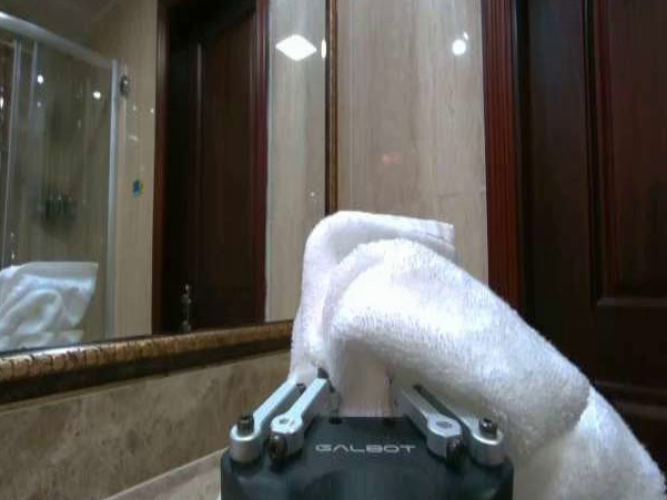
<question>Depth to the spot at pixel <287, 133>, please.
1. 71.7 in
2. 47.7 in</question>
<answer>2</answer>
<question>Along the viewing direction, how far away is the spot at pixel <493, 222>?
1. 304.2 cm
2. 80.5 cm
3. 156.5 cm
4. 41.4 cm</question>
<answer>2</answer>
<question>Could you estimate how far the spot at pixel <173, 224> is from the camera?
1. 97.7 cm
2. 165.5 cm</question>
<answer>2</answer>
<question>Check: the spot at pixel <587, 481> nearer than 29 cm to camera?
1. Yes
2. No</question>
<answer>1</answer>
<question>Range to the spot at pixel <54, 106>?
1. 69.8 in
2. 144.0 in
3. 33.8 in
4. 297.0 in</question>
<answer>1</answer>
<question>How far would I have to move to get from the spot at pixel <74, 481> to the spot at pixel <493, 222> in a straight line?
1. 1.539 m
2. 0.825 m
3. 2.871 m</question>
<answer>2</answer>
